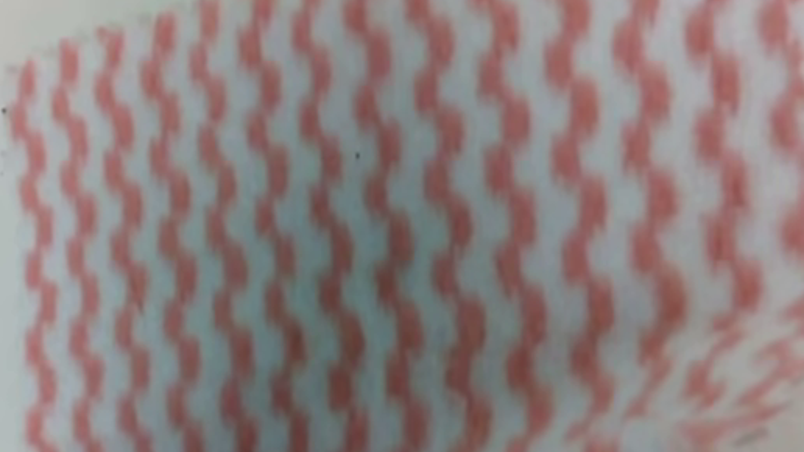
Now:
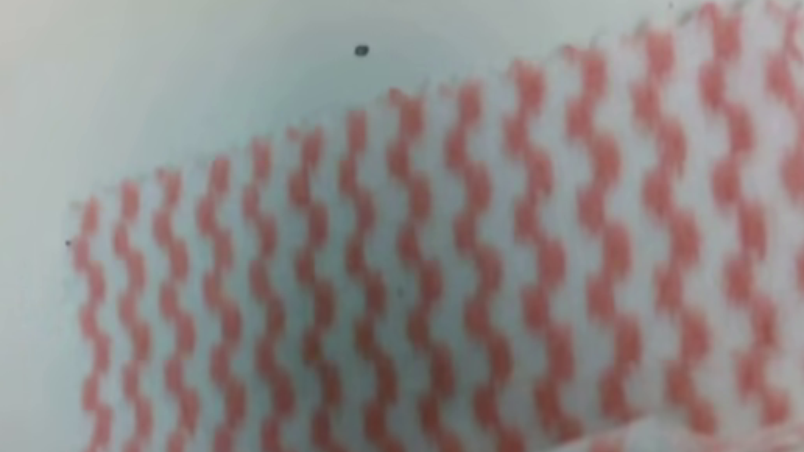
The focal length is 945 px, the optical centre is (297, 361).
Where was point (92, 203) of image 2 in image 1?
[29, 66]
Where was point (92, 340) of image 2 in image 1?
[34, 213]
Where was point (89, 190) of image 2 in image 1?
[25, 54]
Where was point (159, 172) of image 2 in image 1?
[100, 31]
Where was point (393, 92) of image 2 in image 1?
out of view
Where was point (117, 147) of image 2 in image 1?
[54, 4]
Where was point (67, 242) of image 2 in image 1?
[3, 109]
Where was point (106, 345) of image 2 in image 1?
[49, 218]
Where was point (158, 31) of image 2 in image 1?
out of view
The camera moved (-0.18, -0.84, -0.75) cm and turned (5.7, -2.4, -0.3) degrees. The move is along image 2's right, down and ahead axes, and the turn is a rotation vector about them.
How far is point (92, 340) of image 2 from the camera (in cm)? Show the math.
Same point in image 1: (34, 213)
Lens distortion: small
With the camera's turn undone = (34, 213) rotated by (-5.7, 2.4, 0.3) degrees = (79, 308)
Parallax in y = 308 - 340 = -32 px
Pixels from centre = 308 - 361 = -53 px
Depth = (focal length × move down - pixels from centre × move ahead) / parallax = (945 × (-0.84) - (-53) × (-0.75)) / (-32) = (-793.8 - 39.75) / (-32) = -833.55 / (-32) = 26.0 cm
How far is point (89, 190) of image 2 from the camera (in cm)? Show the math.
Same point in image 1: (25, 54)
Lens distortion: small
With the camera's turn undone = (25, 54) rotated by (-5.7, 2.4, 0.3) degrees = (75, 156)
Parallax in y = 156 - 190 = -34 px
Pixels from centre = 156 - 361 = -205 px
Depth = (focal length × move down - pixels from centre × move ahead) / parallax = (945 × (-0.84) - (-205) × (-0.75)) / (-34) = (-793.8 - 153.75) / (-34) = -947.55 / (-34) = 27.9 cm
